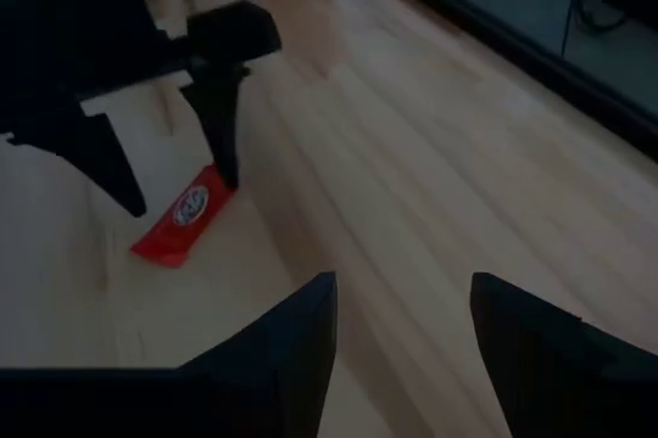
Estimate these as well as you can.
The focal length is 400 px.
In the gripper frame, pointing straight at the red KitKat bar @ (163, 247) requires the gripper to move down.
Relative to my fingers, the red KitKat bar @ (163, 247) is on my left.
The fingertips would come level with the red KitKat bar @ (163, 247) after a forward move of 0.149 metres.
